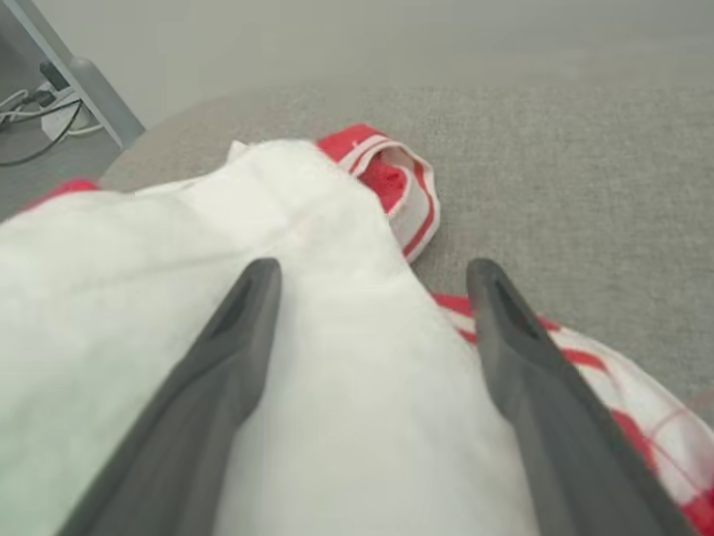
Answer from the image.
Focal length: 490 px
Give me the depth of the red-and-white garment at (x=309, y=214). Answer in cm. 13.4 cm
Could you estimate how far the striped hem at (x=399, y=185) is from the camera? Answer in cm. 15.2 cm
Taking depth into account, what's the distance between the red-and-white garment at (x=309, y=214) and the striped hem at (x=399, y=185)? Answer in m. 0.034 m
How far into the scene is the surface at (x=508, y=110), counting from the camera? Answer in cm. 20.3 cm
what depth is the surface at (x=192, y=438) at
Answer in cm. 7.1 cm
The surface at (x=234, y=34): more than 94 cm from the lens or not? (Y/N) N
